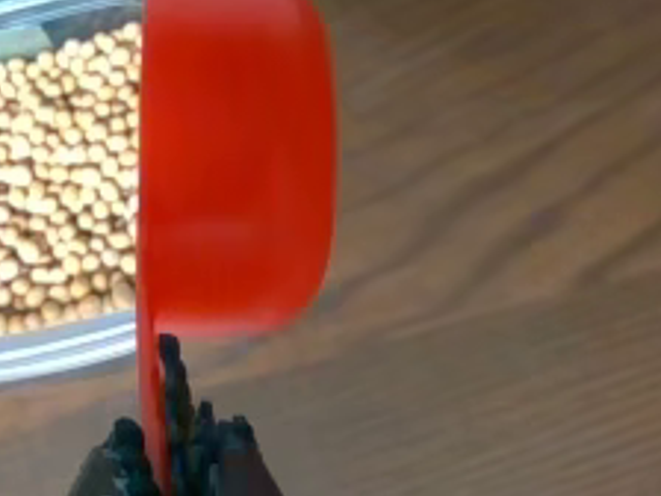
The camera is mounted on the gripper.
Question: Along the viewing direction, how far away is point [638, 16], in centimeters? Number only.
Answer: 36.9

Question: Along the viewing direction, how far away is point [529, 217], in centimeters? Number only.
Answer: 35.6

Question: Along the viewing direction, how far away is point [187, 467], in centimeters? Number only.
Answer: 8.7

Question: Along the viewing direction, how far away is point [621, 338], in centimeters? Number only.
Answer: 35.0

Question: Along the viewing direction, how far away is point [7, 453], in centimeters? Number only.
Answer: 34.1

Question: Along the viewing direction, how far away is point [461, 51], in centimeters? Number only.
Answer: 36.6

